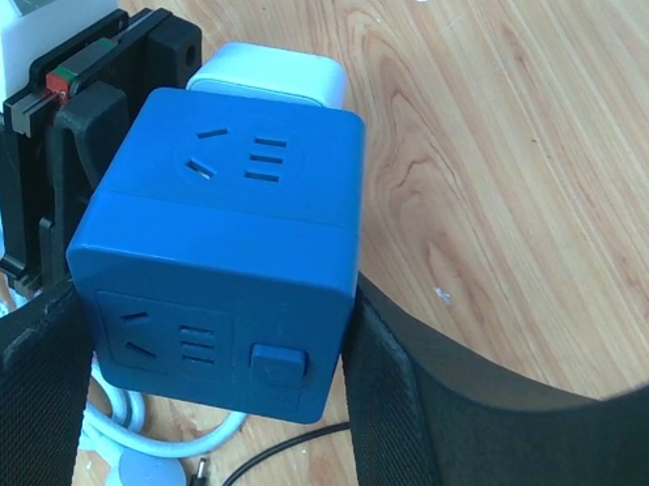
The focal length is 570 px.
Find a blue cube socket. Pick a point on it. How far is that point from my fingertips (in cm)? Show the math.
Where the fingertips would meet: at (219, 280), depth ≈ 14.9 cm
Blue cube socket: at (213, 251), depth ≈ 11.1 cm
Forward = object depth - fingertip depth = 11.1 - 14.9 = -3.8 cm
Right of the fingertips ≈ 0.0 cm
Down from the fingertips ≈ -1.1 cm
Straight-line distance = sqrt(forward^2 + right^2 + down^2) = sqrt((-3.8)^2 + 0.0^2 + (-1.1)^2) = 4.0 cm
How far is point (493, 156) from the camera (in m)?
0.296
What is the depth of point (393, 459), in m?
0.089
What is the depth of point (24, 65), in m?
0.165
